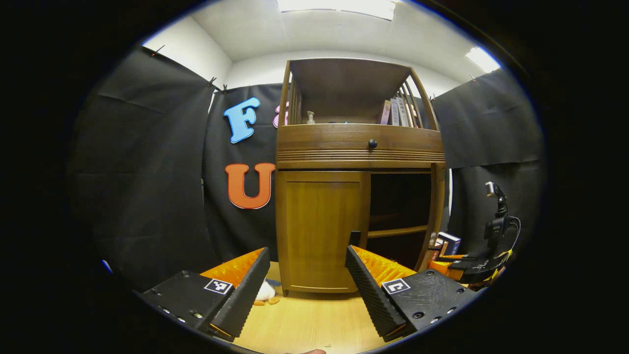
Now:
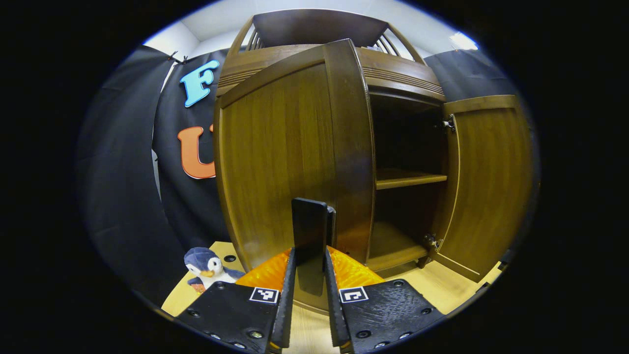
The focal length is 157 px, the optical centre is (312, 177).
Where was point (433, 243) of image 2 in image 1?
hidden
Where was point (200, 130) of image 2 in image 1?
[246, 167]
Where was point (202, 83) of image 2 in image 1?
[246, 122]
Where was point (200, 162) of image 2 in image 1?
[245, 195]
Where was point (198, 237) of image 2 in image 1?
[231, 252]
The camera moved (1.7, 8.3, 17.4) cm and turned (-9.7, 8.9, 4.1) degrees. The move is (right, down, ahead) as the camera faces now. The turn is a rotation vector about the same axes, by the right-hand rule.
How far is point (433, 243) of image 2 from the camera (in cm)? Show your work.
In image 1: hidden, so can't triangulate
Estimated depth ≈ 31.5 cm
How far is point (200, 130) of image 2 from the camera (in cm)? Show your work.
In image 1: (246, 167)
Lens distortion: too large to triangulate
Estimated depth ≈ 55.8 cm
